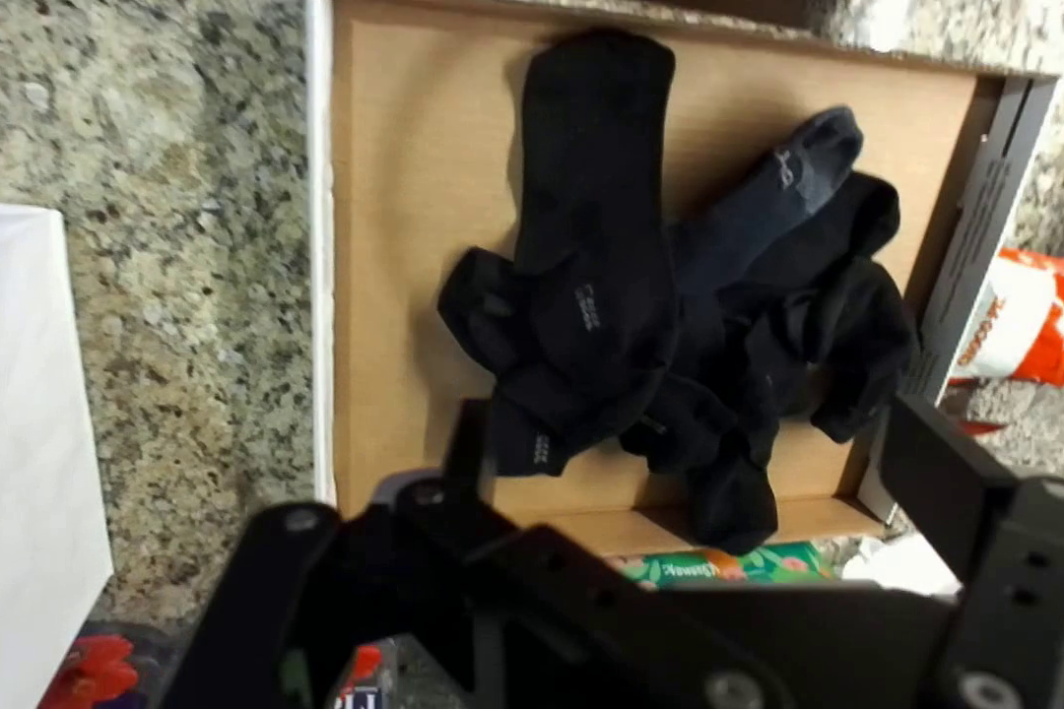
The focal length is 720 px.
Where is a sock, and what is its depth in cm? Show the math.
Position in the image: (797, 175)
Edges: (675, 277), (859, 131)
Apparent span = sqrt((859 - 675)^2 + (277 - 131)^2) = 235 px
Physical span: about 13.0 cm
Depth = focal length * physical span / apparent span = 720 * 13.0 / 235 = 39.8 cm
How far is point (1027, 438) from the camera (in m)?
0.591
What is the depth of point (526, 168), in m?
0.392
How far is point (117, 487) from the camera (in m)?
0.424
